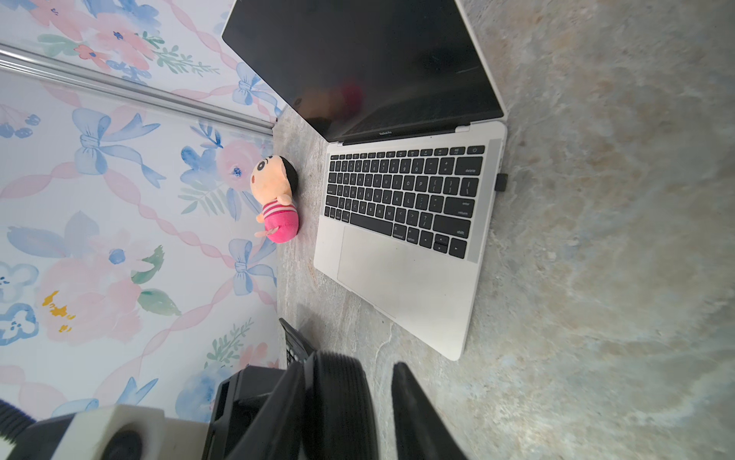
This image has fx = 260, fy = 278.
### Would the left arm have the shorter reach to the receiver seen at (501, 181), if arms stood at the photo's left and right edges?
no

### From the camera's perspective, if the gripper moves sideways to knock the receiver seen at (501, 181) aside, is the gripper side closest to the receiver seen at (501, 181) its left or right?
right

